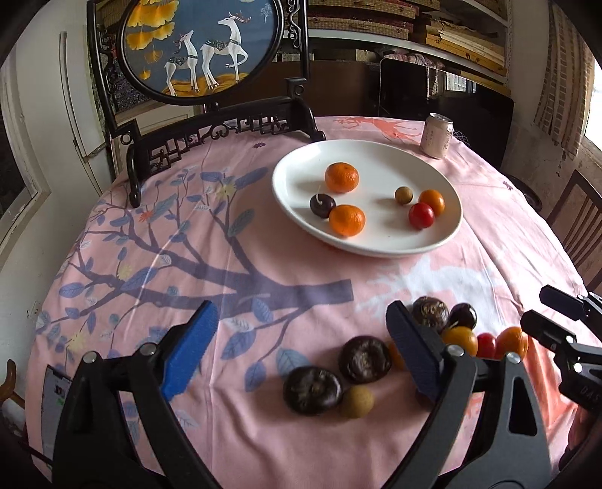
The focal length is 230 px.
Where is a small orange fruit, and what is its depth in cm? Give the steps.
Position in the image: (341, 177)
Edges: (324, 177), (359, 177)
Size in the image = 359 − 324 = 35 px
Real size ≈ 4.5 cm
Distance = focal length × real size / size in the image = 230 × 4.5 / 35 = 29.6 cm
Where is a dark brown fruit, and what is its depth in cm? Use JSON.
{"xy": [364, 359], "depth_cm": 15.1}
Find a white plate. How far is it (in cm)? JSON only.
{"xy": [385, 167], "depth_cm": 35.5}
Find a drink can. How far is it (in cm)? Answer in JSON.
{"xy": [437, 133], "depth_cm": 37.6}
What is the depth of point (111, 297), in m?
0.201
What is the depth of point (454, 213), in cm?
24.7
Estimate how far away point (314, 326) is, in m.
0.188
